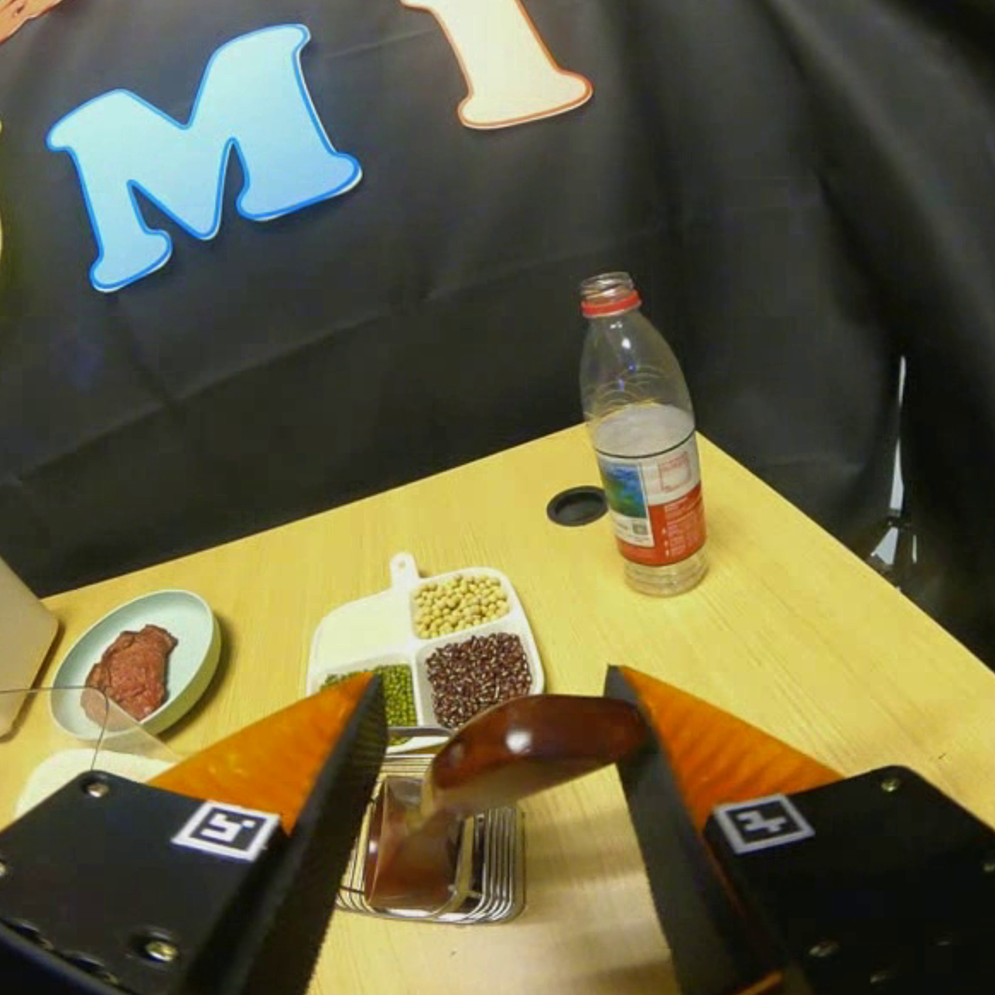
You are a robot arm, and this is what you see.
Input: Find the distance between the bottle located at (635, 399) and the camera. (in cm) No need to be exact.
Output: 27
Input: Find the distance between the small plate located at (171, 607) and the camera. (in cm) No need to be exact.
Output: 46
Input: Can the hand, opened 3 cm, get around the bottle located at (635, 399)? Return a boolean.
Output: false
